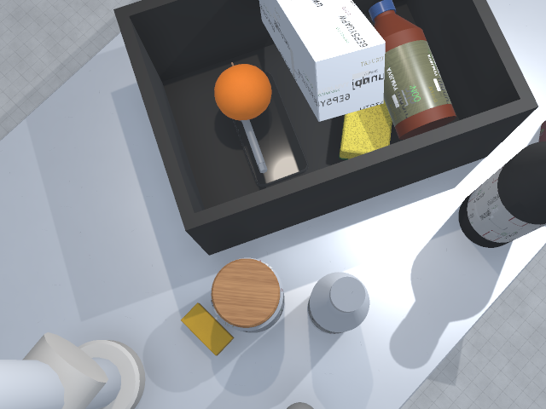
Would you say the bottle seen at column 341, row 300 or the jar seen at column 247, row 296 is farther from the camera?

The jar.

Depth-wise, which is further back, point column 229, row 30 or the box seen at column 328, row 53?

Point column 229, row 30.

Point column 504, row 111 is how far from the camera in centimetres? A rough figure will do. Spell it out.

Sixty-one centimetres.

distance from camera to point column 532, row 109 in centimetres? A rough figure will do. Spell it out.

Sixty-two centimetres.

